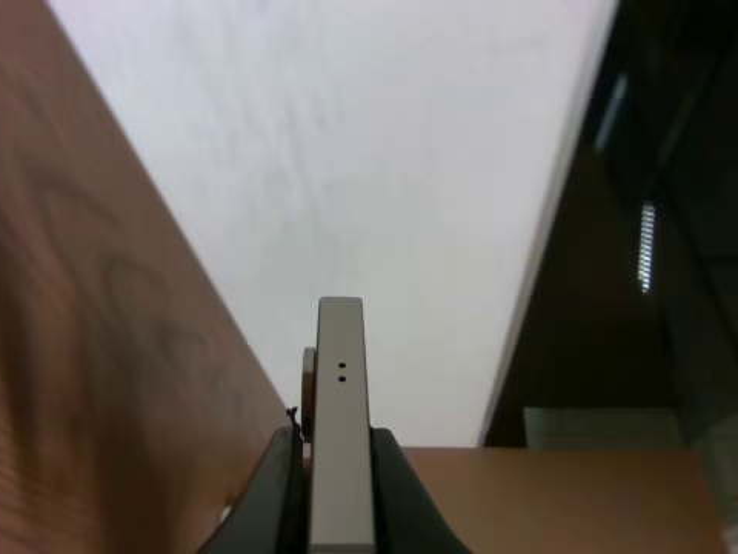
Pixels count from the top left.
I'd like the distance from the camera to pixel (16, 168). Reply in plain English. The range from the camera to pixel (16, 168) is 296 mm.
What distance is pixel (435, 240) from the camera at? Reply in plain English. From where the picture was taken, pixel (435, 240) is about 509 mm away.
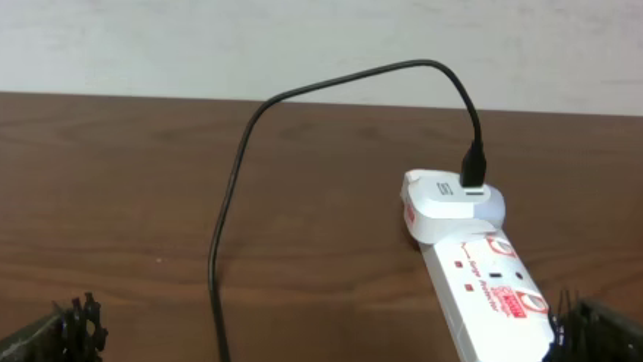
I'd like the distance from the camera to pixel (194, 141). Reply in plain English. The range from the camera to pixel (194, 141) is 505 mm.
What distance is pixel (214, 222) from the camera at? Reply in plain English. From where the picture was taken, pixel (214, 222) is about 389 mm away.
